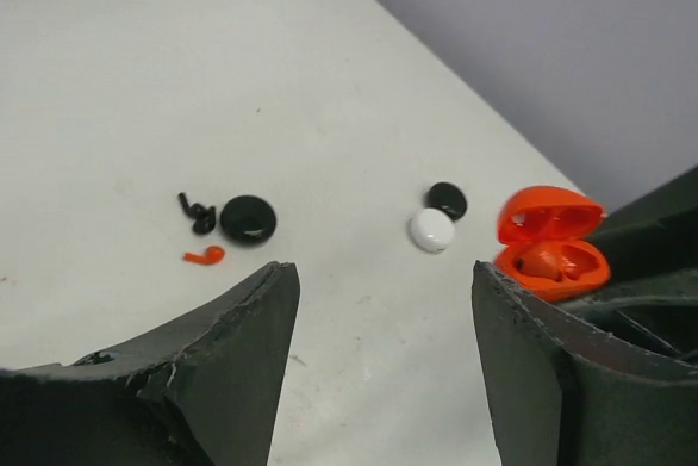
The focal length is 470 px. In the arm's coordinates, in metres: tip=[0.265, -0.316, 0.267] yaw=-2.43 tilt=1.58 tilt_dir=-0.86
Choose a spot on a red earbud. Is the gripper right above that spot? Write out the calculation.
Red earbud: pixel (212, 255)
Going straight down, the gripper lands at: (244, 449)
Gap right in the picture ≈ -0.056 m
Gap up in the picture ≈ 0.142 m
Picture right, in the arm's axes = (cos(yaw), sin(yaw)) = (cos(-2.43), sin(-2.43)) = (-0.757, -0.653)
Picture up, in the arm's axes = (-sin(yaw), cos(yaw)) = (0.653, -0.757)
Move = gap right × picture right + gap up × picture up = -0.056 × (-0.757, -0.653) + 0.142 × (0.653, -0.757) = (0.135, -0.071) m
Goal = tip + move = (0.265, -0.316) + (0.135, -0.071) = (0.400, -0.387) m
Length of the move = √(0.135² + (-0.071)²) = 0.153 m
Lined up (within 0.02 m)? 0.153 ≥ 0.02, so no
